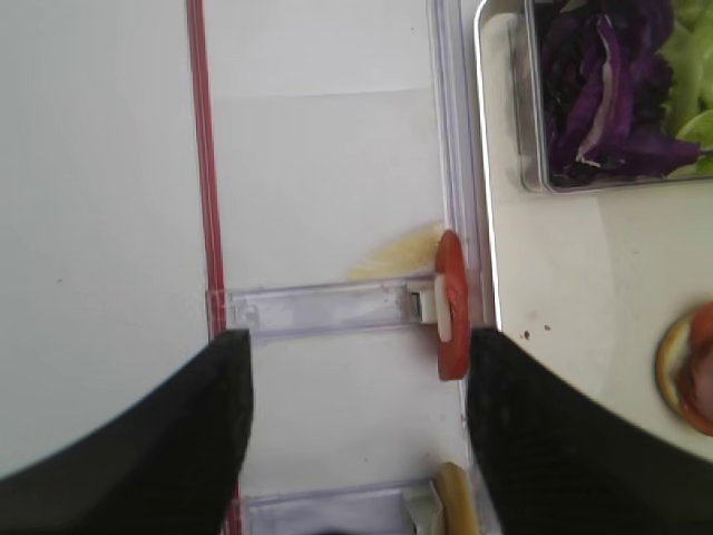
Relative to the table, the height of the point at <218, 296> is 0 centimetres.
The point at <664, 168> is 3 centimetres above the table.
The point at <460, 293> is 5 centimetres above the table.
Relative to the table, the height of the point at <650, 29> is 3 centimetres.
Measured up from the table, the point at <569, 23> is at 3 centimetres.
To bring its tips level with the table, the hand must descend 25 centimetres.
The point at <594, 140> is 4 centimetres above the table.
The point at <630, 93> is 4 centimetres above the table.
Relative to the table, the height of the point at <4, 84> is 0 centimetres.
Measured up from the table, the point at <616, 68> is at 4 centimetres.
